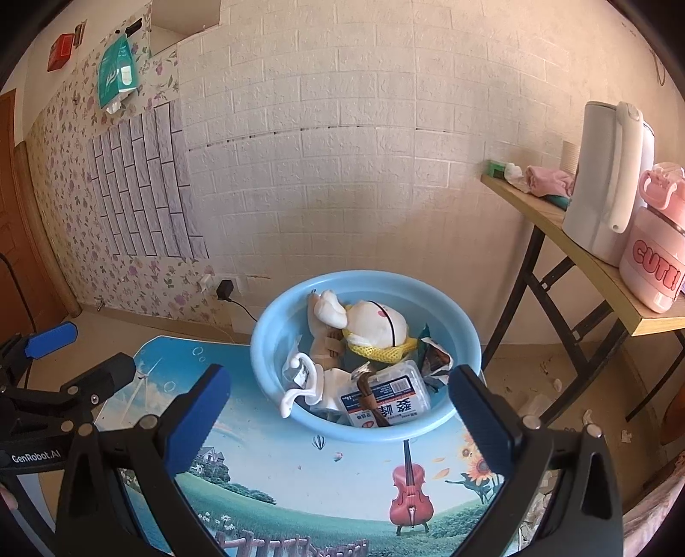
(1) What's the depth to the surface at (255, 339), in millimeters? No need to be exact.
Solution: Around 275mm
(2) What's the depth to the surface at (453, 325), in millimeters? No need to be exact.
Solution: Around 305mm
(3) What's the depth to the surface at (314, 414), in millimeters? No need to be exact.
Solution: Around 250mm
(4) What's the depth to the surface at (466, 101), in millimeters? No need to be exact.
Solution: Around 487mm
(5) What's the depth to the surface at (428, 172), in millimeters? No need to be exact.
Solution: Around 624mm
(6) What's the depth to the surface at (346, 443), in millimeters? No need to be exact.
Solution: Around 264mm
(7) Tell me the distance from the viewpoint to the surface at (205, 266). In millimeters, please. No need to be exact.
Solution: Around 906mm
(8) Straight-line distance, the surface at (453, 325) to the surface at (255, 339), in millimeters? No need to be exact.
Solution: Around 236mm
